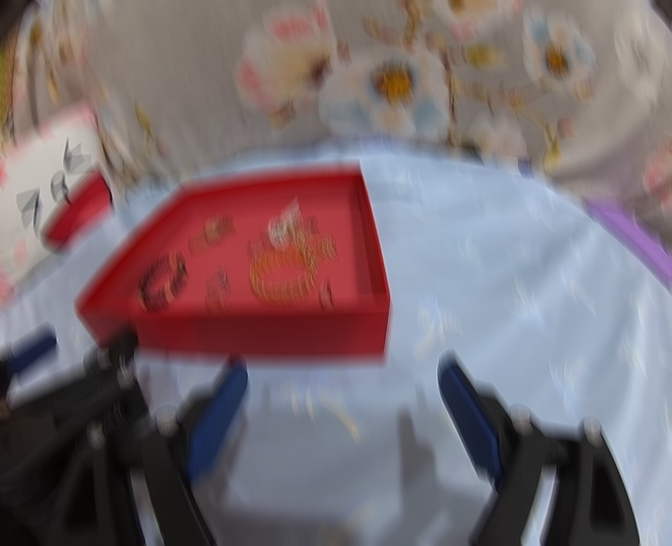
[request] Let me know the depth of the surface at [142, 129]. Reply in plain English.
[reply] Around 42.1 cm.
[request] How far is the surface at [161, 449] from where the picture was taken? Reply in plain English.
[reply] Its depth is about 5.2 cm.
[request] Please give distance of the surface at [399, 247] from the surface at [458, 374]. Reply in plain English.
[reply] Around 18.8 cm, point to point.
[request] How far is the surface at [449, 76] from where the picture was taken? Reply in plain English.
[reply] Somewhere near 35.0 cm.
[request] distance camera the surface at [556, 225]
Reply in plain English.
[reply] Close to 30.6 cm.
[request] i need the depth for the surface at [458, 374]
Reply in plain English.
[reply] Estimated at 8.9 cm.
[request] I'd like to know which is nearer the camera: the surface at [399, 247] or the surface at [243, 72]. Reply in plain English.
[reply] The surface at [399, 247], I think.
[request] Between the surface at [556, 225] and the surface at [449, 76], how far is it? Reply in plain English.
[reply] I get 28.6 cm.
